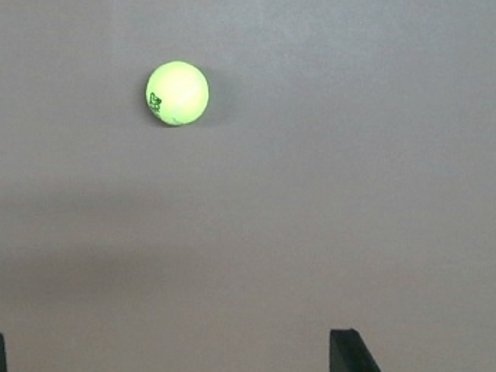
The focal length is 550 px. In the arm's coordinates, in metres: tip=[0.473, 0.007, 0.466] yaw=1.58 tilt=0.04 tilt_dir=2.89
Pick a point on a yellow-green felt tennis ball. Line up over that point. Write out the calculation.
Yellow-green felt tennis ball: pixel (177, 85)
Going straight down, the gripper lands at: (187, 161)
Offset right in the picture ≈ -0.007 m
Offset up in the picture ≈ 0.085 m
Picture right, in the arm's axes = (cos(yaw), sin(yaw)) = (cos(1.58), sin(1.58)) = (-0.009, 1.000)
Picture up, in the arm's axes = (-sin(yaw), cos(yaw)) = (-1.000, -0.009)
Move = offset right × picture right + offset up × picture up = -0.007 × (-0.009, 1.000) + 0.085 × (-1.000, -0.009) = (-0.085, -0.008) m
Goal = tip + move = (0.473, 0.007) + (-0.085, -0.008) = (0.388, -0.001) m
Length of the move = √((-0.085)² + (-0.008)²) = 0.085 m
Lined up before moving (within 0.02 m)? 0.085 ≥ 0.02, so no
